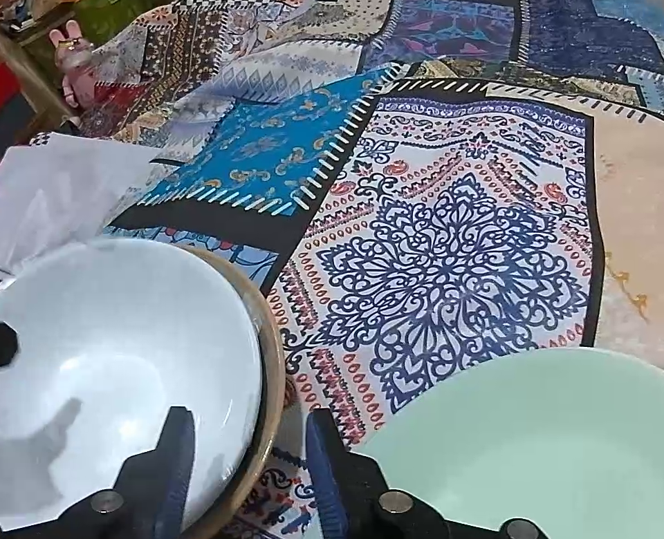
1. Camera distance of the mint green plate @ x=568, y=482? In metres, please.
Maybe 0.121 m.
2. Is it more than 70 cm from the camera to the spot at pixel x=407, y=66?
Nope.
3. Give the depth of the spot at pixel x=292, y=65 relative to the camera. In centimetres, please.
Its depth is about 46.8 cm.
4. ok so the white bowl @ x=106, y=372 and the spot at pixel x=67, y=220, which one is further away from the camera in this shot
That's the spot at pixel x=67, y=220.
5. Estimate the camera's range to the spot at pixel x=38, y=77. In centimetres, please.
Approximately 114.6 cm.
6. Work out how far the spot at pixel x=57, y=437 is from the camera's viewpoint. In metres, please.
0.146 m or so.
